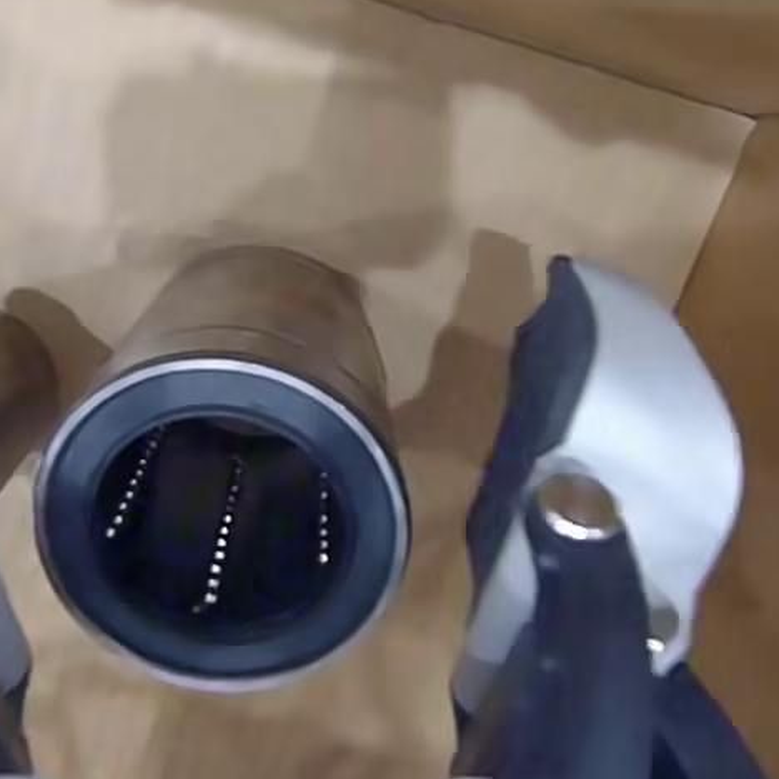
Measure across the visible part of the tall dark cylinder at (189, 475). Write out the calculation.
Physical size ~ 4.7 cm
Edges: (36, 504), (391, 439)
Size in the image = sqrt((391 - 36)**2 + (504 - 439)**2) = 361 px
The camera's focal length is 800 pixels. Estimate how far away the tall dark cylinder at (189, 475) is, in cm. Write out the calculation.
Distance from the camera = focal length * physical size / size in the image = 800 * 4.7 / 361 = 10.4 cm
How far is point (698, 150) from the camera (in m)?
0.153
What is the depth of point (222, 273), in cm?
14.1
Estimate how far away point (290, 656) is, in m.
0.109
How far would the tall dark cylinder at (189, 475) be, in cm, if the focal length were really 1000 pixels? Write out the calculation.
Distance from the camera = focal length * physical size / size in the image = 1000 * 4.7 / 361 = 13.0 cm
